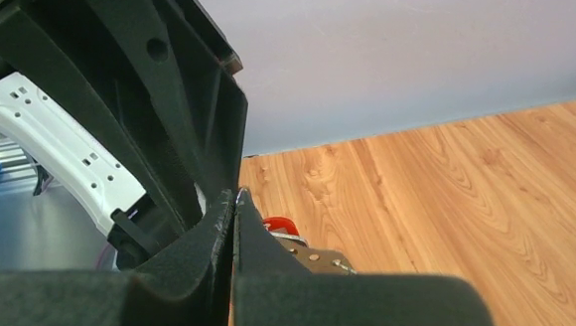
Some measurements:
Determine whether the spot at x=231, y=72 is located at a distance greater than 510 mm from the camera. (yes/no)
no

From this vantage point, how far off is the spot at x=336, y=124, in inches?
Seen from the camera, the spot at x=336, y=124 lies at a depth of 31.0 in.

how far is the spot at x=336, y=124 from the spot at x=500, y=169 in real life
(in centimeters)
The spot at x=336, y=124 lies at a distance from the spot at x=500, y=169 of about 27.3 cm.

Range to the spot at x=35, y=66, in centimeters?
From where the picture was taken, the spot at x=35, y=66 is about 15.3 cm away.

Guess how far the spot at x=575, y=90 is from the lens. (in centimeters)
Seen from the camera, the spot at x=575, y=90 lies at a depth of 82.3 cm.

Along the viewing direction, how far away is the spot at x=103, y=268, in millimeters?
The depth of the spot at x=103, y=268 is 565 mm.

